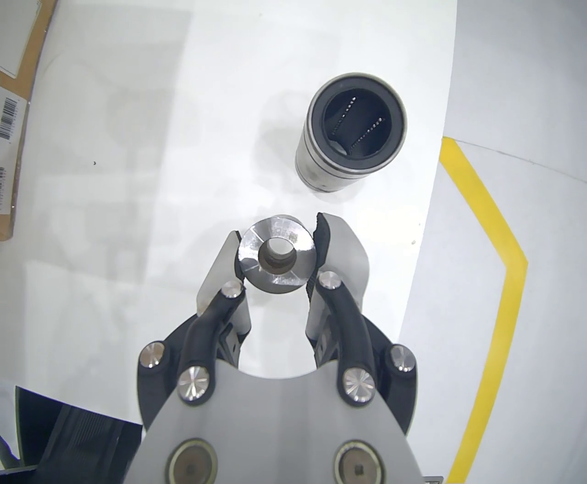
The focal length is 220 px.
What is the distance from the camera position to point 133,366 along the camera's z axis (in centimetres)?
18.1

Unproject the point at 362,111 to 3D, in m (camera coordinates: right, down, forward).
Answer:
(0.044, -0.070, 0.124)

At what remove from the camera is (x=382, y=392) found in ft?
0.209

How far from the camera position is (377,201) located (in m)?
0.178

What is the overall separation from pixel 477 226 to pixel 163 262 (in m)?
0.996

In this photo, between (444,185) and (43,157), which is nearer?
(43,157)

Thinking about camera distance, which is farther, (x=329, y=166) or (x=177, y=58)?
(x=177, y=58)

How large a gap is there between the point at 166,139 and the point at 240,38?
102 mm

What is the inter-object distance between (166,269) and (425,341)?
92.5 cm

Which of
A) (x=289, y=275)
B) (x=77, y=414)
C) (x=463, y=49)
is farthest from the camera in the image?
(x=463, y=49)

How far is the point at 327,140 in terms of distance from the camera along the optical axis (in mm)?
107

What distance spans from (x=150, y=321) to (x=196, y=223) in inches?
3.62

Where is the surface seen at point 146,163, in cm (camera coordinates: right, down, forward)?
(-11.2, -5.5, 17.5)

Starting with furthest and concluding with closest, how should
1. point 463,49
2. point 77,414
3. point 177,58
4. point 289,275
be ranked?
point 463,49
point 77,414
point 177,58
point 289,275

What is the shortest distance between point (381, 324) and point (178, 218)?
0.631 ft

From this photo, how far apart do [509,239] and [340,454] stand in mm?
1104

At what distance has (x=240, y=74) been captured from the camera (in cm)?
17.2

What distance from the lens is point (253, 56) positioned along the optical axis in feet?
0.563

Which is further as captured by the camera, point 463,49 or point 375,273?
point 463,49

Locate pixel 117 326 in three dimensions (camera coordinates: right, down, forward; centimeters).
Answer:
(-14.2, 8.0, 18.0)

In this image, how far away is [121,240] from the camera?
0.582 feet

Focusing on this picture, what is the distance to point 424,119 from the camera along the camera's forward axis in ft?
0.570

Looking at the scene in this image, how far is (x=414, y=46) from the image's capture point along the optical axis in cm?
17.0
